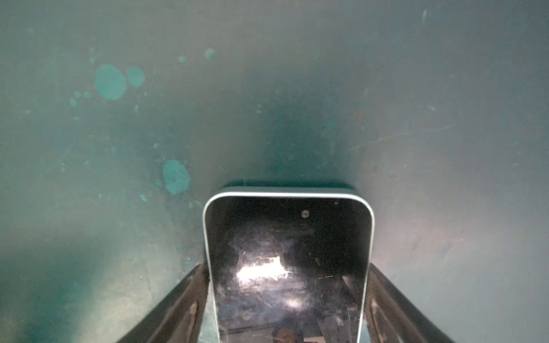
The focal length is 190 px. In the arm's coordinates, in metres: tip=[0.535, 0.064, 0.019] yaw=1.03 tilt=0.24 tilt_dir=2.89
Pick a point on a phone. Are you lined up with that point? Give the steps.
Phone: pixel (288, 239)
Spot straight below the gripper: (282, 275)
Error right in the image: about 0.003 m
Error up in the image: about 0.024 m
Image right, in the arm's axes = (cos(yaw), sin(yaw)) = (cos(1.03), sin(1.03)) = (0.515, 0.857)
Image up, in the arm's axes = (-sin(yaw), cos(yaw)) = (-0.857, 0.515)
Move = error right * image right + error up * image up = 0.003 * (0.515, 0.857) + 0.024 * (-0.857, 0.515) = (-0.019, 0.015) m
New position = tip + move = (0.535, 0.064) + (-0.019, 0.015) = (0.516, 0.079) m
Length of the move = sqrt((-0.019)^2 + 0.015^2) = 0.024 m
Lined up (within 0.02 m)? 0.024 >= 0.02, so no
